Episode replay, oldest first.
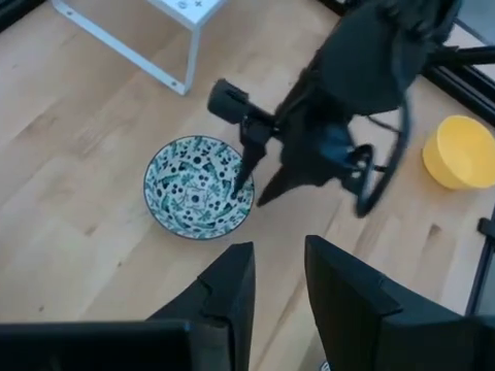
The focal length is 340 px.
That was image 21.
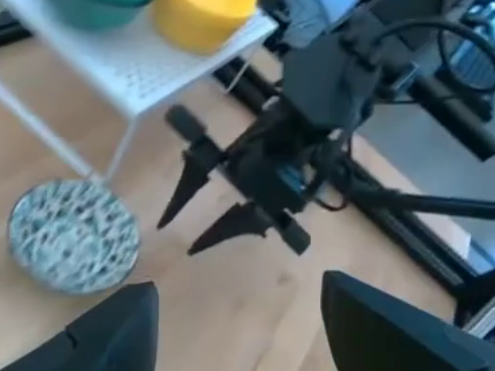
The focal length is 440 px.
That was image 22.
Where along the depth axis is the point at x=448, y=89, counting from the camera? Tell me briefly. Estimated at 102.8 centimeters.
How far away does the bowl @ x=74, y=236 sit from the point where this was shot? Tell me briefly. Roughly 38.6 centimeters.
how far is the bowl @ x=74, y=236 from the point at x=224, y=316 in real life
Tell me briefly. Somewhere around 19.1 centimeters.
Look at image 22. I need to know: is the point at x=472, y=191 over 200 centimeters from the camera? yes
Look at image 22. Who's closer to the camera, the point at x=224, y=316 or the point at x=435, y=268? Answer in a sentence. The point at x=224, y=316 is the nearer one.
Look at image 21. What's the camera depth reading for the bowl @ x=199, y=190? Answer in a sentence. It's 40.9 centimeters away.
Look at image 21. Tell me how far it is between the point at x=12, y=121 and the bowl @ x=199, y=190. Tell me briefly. About 23.1 centimeters, straight-line.
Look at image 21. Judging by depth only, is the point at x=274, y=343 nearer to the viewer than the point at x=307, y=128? no
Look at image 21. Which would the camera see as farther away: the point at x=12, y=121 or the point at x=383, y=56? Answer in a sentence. That's the point at x=12, y=121.
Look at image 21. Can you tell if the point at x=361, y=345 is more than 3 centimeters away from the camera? yes
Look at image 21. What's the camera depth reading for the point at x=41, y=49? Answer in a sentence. The camera is 42.1 centimeters from the point at x=41, y=49.
